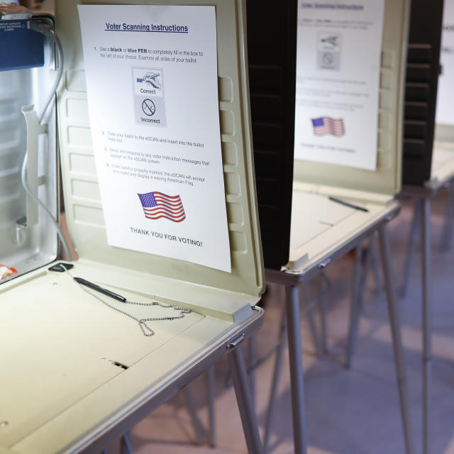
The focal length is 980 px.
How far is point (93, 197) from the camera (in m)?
2.101
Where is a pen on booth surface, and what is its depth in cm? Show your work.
Location: (100, 289)
Edge pixels: (74, 277), (126, 301)
Size in pixels = sqrt((126 - 74)^2 + (301 - 277)^2) = 57 px
Physical size: about 12.0 cm
Depth = focal length * physical size / size in pixels = 980 * 12.0 / 57 = 206.3 cm
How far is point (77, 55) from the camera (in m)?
2.008
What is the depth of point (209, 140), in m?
1.903
